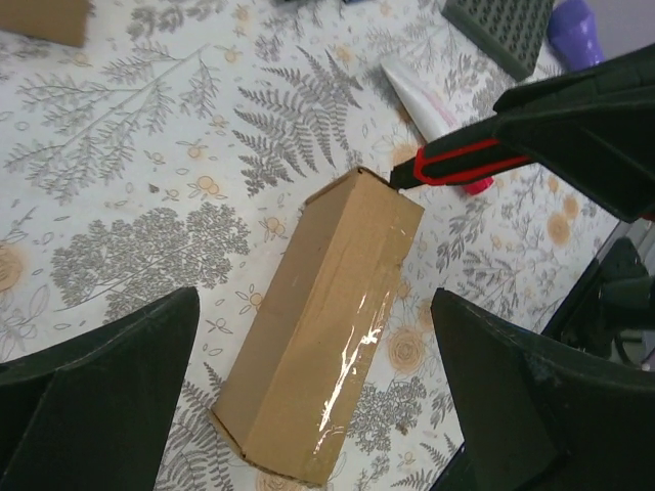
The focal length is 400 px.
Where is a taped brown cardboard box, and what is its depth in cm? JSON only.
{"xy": [282, 411], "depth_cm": 21.0}
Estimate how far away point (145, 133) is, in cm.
28.7
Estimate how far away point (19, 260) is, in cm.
24.6
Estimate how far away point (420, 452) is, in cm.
35.2
